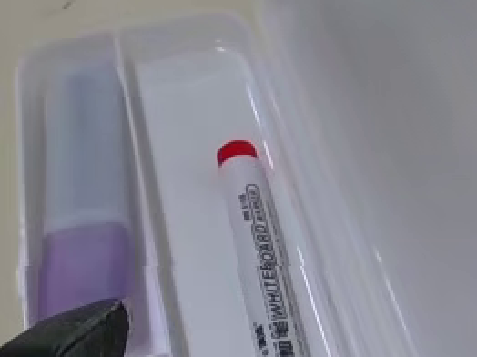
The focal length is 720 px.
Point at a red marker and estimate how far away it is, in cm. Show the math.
Pixel: (277, 337)
Edge pixels: (257, 355), (305, 344)
Size in the image = sqrt((305 - 257)^2 + (355 - 344)^2) = 49 px
Actual size ≈ 1.4 cm
Distance from the camera = focal length * actual size / size in the image = 720 * 1.4 / 49 = 20.6 cm
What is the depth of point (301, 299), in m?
0.216
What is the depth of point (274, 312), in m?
0.208
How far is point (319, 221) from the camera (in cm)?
22.9
